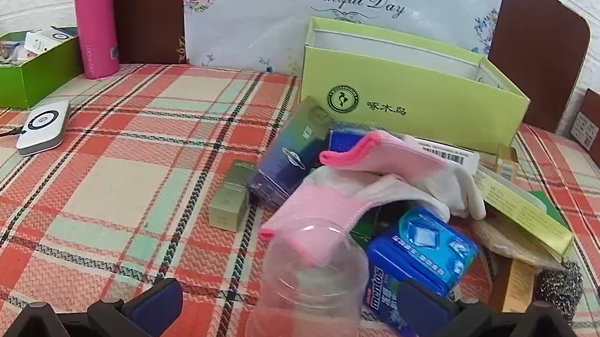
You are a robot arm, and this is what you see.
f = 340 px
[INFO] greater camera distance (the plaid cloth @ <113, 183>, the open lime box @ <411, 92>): open lime box
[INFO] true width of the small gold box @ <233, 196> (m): 0.03
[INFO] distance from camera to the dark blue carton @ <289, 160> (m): 0.27
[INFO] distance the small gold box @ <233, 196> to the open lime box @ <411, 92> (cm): 23
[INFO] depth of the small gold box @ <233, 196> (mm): 251
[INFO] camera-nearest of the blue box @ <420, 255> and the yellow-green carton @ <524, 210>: blue box
